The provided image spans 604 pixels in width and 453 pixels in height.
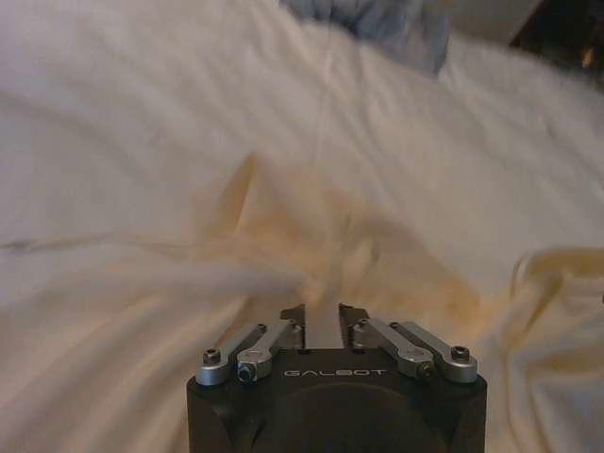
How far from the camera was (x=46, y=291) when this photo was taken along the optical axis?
0.231 m

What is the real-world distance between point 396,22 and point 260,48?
1.460 feet

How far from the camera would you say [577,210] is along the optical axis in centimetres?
58.2

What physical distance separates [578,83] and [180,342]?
49.17 inches

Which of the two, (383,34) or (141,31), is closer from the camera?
(141,31)

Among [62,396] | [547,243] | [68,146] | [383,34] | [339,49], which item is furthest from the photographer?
[383,34]

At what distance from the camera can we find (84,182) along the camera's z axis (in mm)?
295

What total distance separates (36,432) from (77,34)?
41.2 cm

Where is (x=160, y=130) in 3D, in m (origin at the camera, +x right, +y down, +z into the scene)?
(-0.141, -0.099, 0.365)

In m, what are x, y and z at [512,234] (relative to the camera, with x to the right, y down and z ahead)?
(0.273, 0.004, 0.483)

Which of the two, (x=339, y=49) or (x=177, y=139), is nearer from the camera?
(x=177, y=139)

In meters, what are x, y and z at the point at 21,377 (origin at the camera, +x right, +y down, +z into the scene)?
(-0.152, 0.079, 0.198)

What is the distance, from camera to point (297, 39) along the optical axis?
0.608 metres

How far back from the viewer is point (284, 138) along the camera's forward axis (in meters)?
0.433

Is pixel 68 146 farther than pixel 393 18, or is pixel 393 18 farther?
pixel 393 18

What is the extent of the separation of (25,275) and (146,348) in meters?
0.093

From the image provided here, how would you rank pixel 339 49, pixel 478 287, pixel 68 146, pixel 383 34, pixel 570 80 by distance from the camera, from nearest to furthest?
pixel 68 146 < pixel 478 287 < pixel 339 49 < pixel 383 34 < pixel 570 80

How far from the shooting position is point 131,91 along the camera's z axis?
0.384 m

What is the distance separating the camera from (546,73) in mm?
1078

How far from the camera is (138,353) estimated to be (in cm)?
22.0

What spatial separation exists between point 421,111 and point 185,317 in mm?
523

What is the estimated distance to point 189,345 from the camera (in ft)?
0.756

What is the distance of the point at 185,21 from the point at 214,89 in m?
0.155
